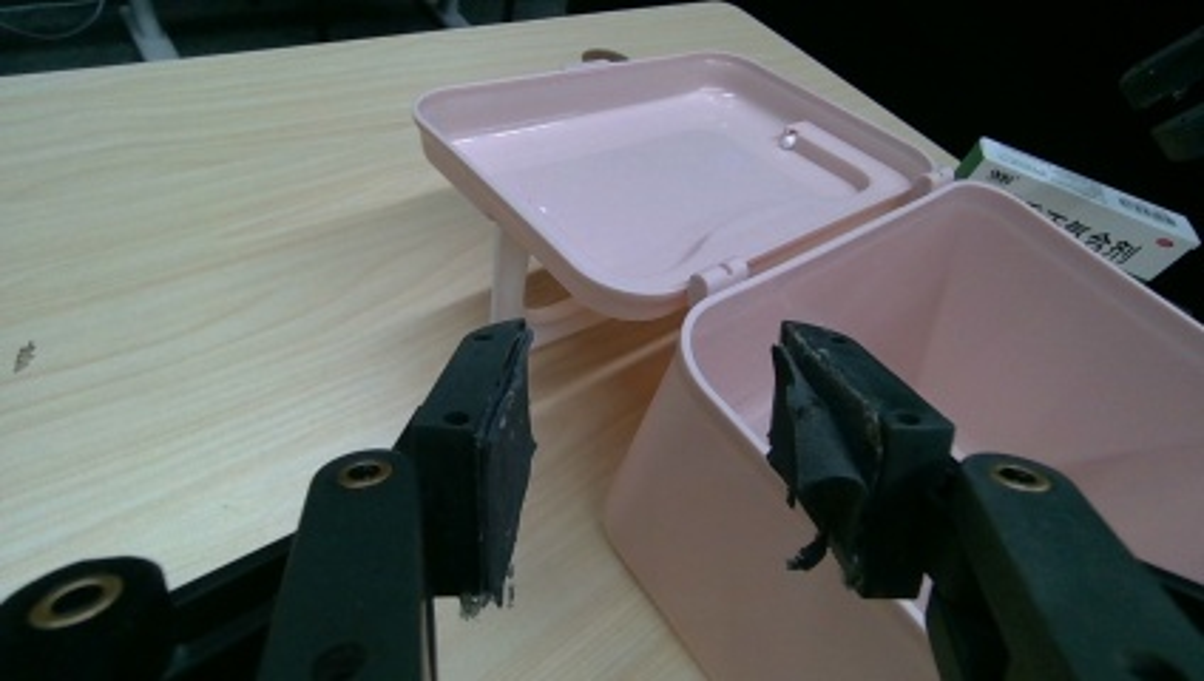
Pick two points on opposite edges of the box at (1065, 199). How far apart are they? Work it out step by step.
Real size ≈ 14.4 cm
Edges: (972, 153), (1180, 257)
Size in the image = sqrt((1180 - 972)^2 + (257 - 153)^2) = 233 px
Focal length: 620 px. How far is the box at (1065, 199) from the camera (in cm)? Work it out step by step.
Depth = focal length * real size / size in the image = 620 * 14.4 / 233 = 38.3 cm
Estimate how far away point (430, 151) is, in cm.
26.2
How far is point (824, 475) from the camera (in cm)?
7.9
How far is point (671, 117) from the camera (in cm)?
34.2
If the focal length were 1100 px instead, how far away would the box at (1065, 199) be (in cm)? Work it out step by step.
Depth = focal length * real size / size in the image = 1100 * 14.4 / 233 = 68.0 cm
